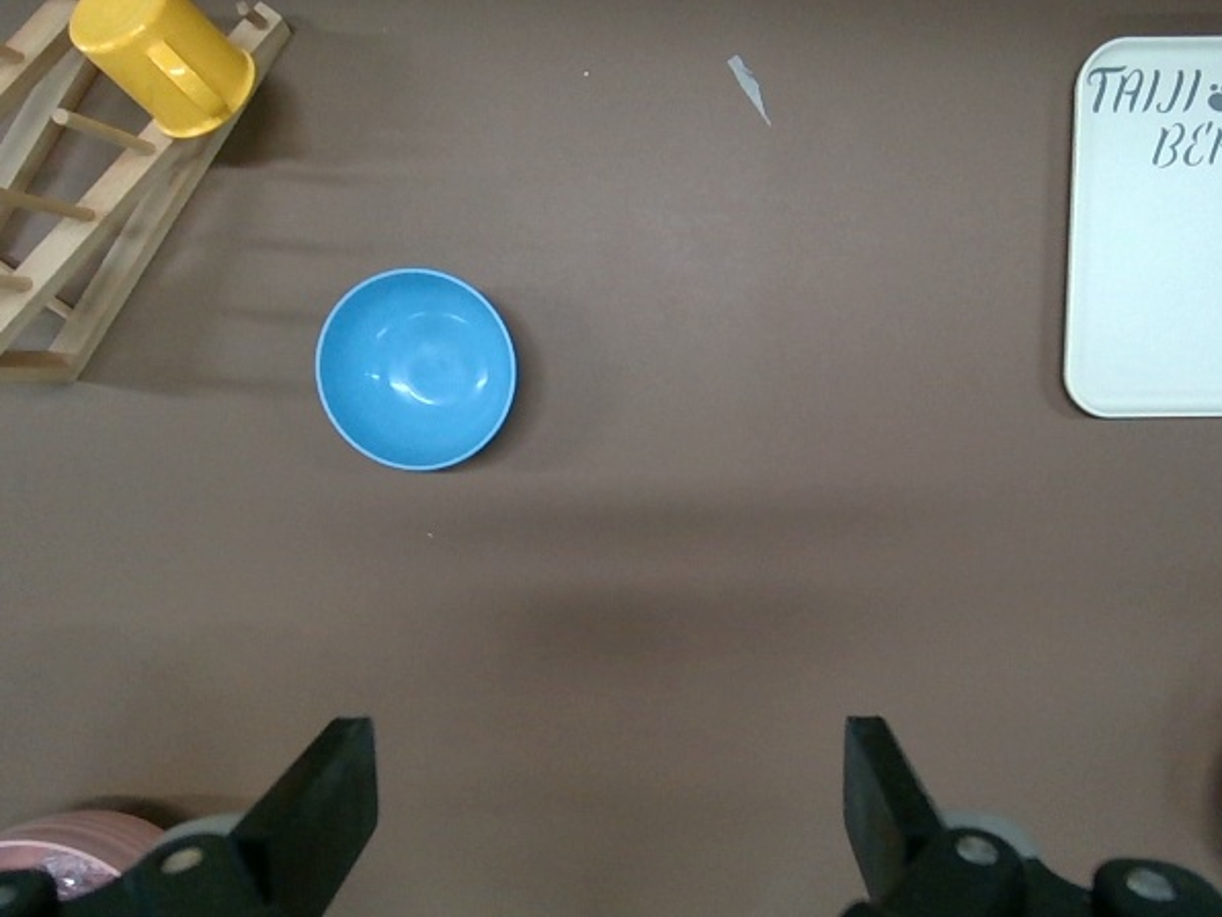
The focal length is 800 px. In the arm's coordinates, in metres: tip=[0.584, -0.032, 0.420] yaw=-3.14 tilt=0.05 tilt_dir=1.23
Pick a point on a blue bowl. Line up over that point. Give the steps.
Blue bowl: pixel (417, 353)
Where the gripper would land: (658, 441)
Offset right in the picture: about -0.171 m
Offset up in the picture: about 0.067 m
Picture right, in the arm's axes = (cos(yaw), sin(yaw)) = (cos(-3.14), sin(-3.14)) = (-1.000, -0.002)
Picture up, in the arm's axes = (-sin(yaw), cos(yaw)) = (0.002, -1.000)
Move = offset right * picture right + offset up * picture up = -0.171 * (-1.000, -0.002) + 0.067 * (0.002, -1.000) = (0.171, -0.067) m
Goal = tip + move = (0.584, -0.032) + (0.171, -0.067) = (0.755, -0.099) m
Distance to move = sqrt(0.171^2 + (-0.067)^2) = 0.184 m
Lined up to begin with (within 0.02 m)? 0.184 >= 0.02, so no
